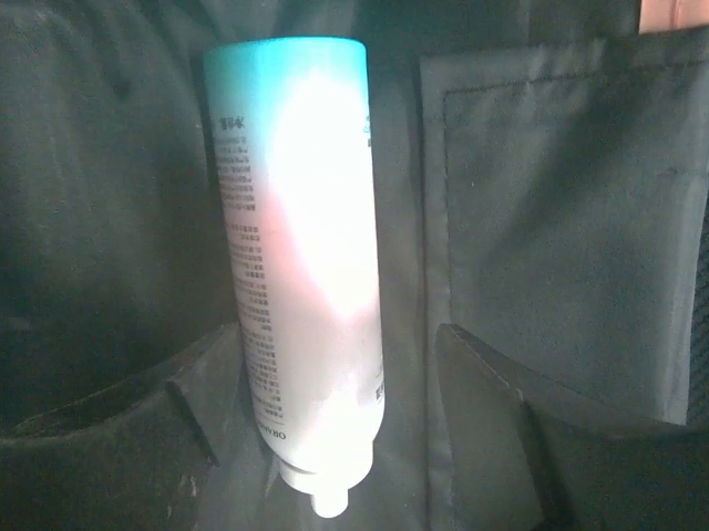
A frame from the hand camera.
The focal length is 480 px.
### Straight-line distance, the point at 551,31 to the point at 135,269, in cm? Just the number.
12.5

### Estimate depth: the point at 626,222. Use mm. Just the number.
134

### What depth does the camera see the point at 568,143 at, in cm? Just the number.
13.6

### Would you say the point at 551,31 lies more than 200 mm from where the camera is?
no

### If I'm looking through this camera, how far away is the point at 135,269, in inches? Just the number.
4.7

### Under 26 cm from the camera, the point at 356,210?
yes

